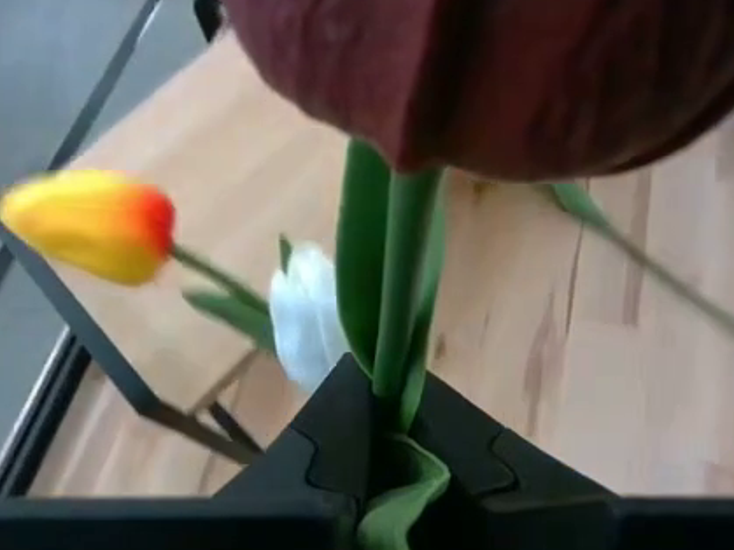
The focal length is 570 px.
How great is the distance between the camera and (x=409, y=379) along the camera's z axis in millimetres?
88

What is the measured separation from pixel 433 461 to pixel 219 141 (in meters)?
0.319

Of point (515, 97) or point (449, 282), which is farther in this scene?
point (449, 282)

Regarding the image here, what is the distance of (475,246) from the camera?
45.3 cm

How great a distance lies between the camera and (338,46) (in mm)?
63

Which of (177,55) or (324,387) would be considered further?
(177,55)

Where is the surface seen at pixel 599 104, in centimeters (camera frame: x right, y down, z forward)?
(2.4, -1.8, 6.2)

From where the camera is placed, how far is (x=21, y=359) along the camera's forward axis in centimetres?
172.2

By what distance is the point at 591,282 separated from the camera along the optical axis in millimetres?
424

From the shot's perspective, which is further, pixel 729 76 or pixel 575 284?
pixel 575 284

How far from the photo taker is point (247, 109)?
362 mm

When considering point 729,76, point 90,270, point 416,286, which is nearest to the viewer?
point 729,76

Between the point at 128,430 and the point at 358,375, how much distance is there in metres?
0.418

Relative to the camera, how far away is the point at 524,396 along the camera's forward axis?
0.393m

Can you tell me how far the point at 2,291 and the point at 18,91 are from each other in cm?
89.8

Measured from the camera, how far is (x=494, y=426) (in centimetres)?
7.6

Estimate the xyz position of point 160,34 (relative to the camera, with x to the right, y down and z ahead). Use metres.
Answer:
(-0.842, -0.979, 2.248)

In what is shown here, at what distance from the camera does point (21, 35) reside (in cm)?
239.0

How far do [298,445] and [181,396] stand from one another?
0.748 feet

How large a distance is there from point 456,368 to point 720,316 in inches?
7.05

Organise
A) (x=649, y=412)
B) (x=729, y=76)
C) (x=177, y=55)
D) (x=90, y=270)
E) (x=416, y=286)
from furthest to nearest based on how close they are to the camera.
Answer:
1. (x=177, y=55)
2. (x=649, y=412)
3. (x=90, y=270)
4. (x=416, y=286)
5. (x=729, y=76)

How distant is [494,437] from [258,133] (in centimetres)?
30.9

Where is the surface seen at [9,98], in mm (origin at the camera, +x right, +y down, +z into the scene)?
(-1457, -718, 2202)
